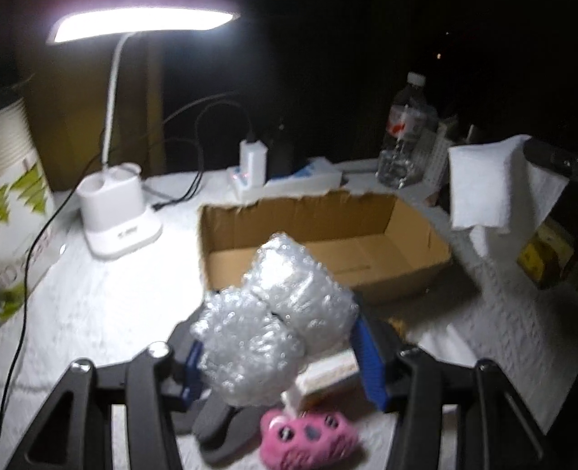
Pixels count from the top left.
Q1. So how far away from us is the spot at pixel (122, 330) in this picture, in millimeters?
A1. About 225 mm

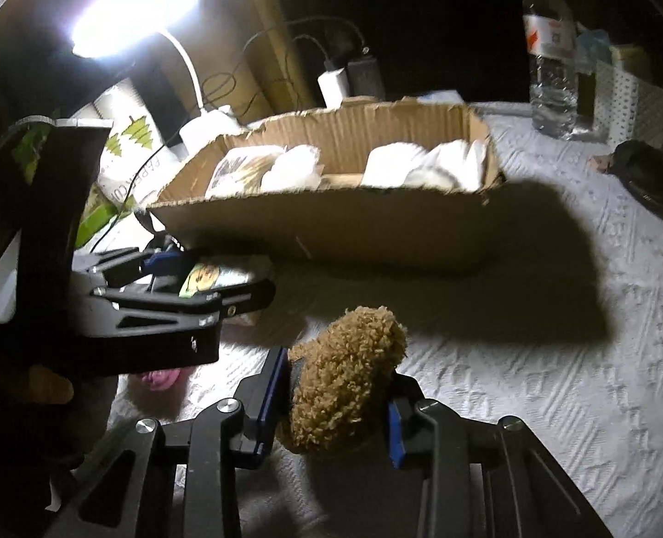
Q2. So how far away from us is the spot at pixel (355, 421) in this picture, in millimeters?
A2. About 81 mm

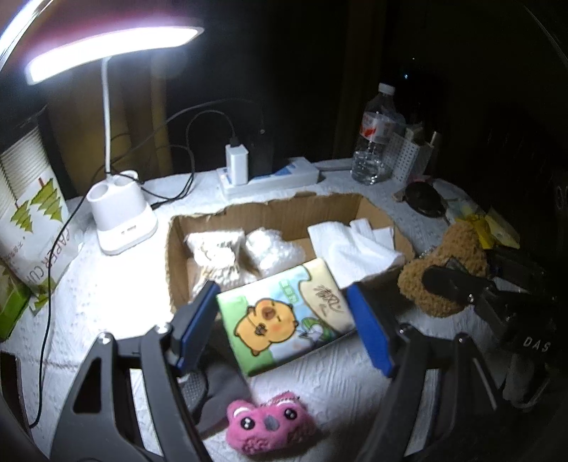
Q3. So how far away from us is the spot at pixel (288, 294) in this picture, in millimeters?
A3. About 106 mm

